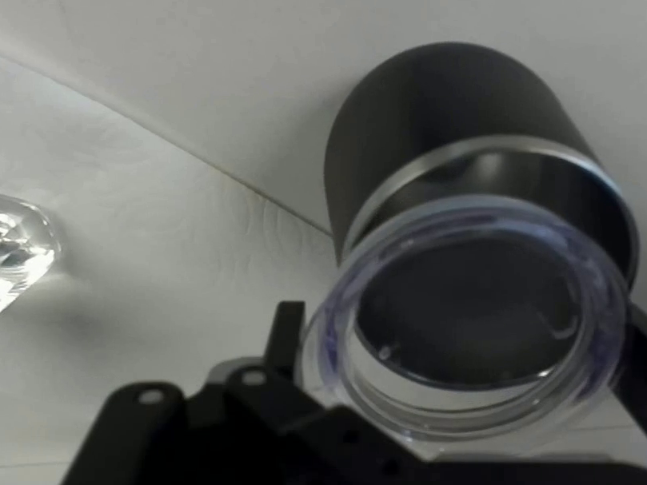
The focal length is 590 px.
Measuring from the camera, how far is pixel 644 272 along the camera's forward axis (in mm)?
297

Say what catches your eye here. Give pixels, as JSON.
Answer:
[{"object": "clear lid", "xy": [469, 289]}]

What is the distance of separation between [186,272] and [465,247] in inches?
6.88

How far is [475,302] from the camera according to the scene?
0.16m

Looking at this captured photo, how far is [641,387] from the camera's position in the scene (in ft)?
0.42

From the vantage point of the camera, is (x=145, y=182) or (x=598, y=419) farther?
(x=598, y=419)

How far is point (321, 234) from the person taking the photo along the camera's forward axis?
0.918 ft

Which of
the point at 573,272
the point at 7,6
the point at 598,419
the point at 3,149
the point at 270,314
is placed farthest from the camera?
the point at 598,419

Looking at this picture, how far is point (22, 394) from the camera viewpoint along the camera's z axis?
334 mm

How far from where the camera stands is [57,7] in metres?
0.23

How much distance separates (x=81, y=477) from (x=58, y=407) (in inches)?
11.16

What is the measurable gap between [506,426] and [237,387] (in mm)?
95

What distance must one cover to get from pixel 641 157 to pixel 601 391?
15.1 cm

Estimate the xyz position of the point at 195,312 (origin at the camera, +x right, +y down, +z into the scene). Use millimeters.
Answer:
(-66, 36, 304)

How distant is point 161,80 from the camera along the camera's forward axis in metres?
0.24

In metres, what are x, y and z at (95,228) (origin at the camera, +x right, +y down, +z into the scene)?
(-0.105, -0.007, 0.275)

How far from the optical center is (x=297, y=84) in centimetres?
24.3

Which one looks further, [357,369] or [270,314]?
[270,314]
